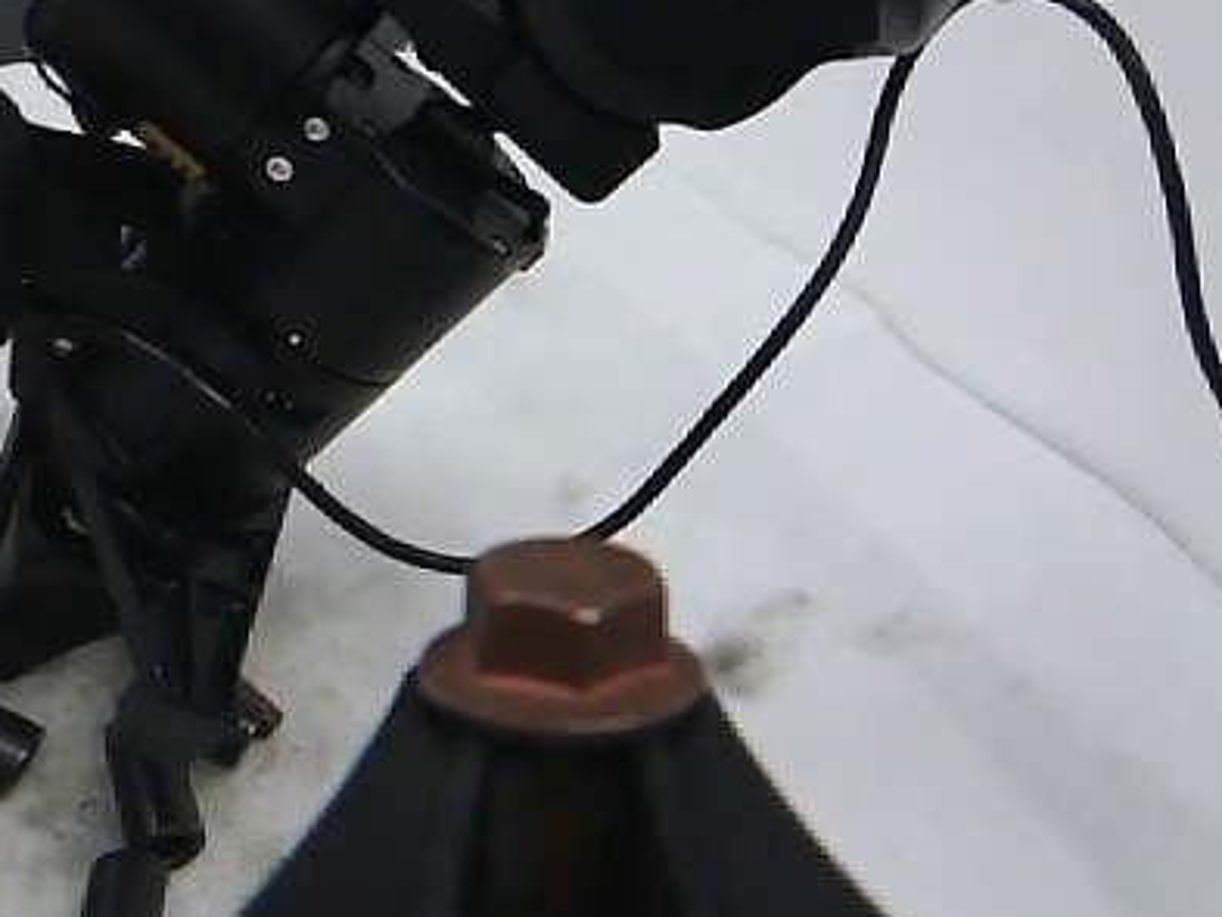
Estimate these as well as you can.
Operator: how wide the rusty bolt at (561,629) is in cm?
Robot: Somewhere near 1.7cm.
